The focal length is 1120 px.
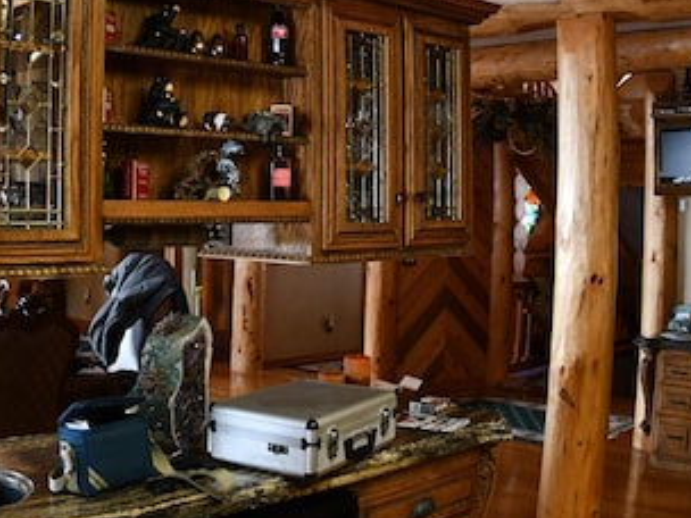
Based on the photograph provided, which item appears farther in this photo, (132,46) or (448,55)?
(448,55)

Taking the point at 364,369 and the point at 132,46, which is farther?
the point at 364,369

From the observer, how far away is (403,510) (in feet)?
10.7

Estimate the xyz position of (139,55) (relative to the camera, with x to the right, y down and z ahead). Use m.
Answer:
(-0.58, -0.57, 3.09)

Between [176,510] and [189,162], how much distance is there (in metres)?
1.26

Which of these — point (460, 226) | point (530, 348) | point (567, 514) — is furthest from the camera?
point (530, 348)

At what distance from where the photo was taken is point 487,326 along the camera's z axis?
34.5ft

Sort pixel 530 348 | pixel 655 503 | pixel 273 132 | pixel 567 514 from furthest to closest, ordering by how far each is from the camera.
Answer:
pixel 530 348 > pixel 655 503 > pixel 567 514 > pixel 273 132

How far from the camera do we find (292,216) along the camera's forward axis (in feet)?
11.2

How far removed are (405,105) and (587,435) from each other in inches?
88.5

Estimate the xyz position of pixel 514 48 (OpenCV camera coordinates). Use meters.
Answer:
(1.17, -1.47, 7.91)

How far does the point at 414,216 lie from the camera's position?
381cm

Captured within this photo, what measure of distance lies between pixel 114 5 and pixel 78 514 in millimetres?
1518

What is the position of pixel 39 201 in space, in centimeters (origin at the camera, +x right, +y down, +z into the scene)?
(-77, -14, 276)

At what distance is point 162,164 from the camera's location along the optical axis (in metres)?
3.44

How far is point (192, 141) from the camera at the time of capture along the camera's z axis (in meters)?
3.49

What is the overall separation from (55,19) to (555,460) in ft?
11.3

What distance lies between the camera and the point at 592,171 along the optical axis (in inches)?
205

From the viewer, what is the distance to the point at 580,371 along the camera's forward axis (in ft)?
17.3

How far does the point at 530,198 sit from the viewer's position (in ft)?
38.3

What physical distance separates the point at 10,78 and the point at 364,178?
1325 mm

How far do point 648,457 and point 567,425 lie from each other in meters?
2.70

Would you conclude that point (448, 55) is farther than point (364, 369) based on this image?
No
